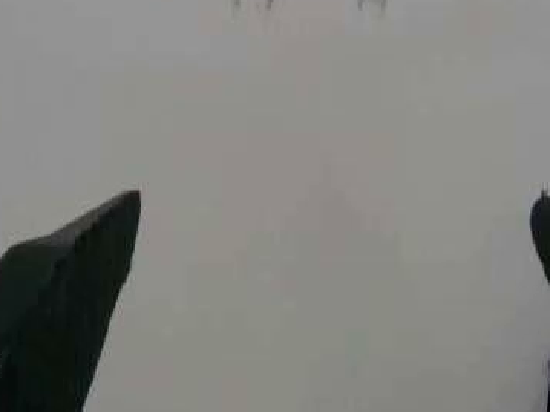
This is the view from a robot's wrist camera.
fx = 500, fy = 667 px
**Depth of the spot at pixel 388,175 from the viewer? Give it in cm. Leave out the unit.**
47.3

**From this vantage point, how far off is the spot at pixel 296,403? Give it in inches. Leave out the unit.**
19.2

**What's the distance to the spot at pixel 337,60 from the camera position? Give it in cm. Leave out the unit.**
47.6

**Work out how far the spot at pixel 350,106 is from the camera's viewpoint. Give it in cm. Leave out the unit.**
47.5

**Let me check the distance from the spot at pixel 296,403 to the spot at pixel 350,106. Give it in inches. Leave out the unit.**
8.8

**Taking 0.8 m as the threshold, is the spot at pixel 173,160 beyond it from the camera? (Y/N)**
N

